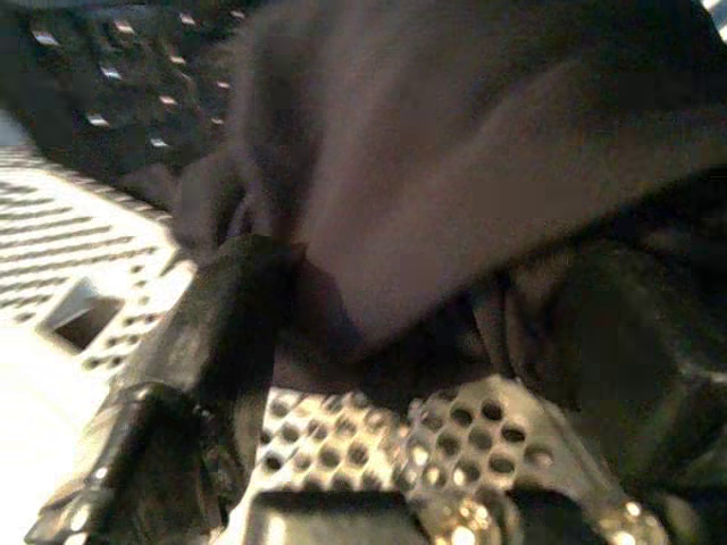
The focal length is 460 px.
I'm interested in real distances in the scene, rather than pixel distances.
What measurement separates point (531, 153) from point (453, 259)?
20mm

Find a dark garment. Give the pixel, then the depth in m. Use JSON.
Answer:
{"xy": [454, 170], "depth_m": 0.075}

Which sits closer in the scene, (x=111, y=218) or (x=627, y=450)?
(x=627, y=450)

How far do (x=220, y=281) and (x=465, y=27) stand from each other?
5.9cm

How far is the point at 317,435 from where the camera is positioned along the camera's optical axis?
0.10 m

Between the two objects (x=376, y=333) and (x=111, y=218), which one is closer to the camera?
(x=376, y=333)

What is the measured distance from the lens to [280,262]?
0.08 m

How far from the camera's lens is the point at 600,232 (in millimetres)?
74

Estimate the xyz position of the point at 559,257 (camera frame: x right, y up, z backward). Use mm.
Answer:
(33, 2, -77)

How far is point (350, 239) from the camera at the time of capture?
0.285 ft

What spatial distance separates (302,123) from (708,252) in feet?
0.27

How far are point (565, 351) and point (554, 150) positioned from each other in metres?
0.04

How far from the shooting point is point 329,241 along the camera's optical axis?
0.09 metres

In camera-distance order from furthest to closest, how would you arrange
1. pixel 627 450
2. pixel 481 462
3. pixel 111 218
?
1. pixel 111 218
2. pixel 481 462
3. pixel 627 450

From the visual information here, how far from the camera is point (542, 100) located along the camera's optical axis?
71 millimetres

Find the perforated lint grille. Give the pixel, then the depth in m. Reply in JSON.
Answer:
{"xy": [443, 432], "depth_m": 0.099}

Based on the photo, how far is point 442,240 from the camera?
76 millimetres

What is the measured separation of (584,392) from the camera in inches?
3.19

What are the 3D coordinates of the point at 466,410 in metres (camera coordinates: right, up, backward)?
(0.023, -0.032, -0.101)
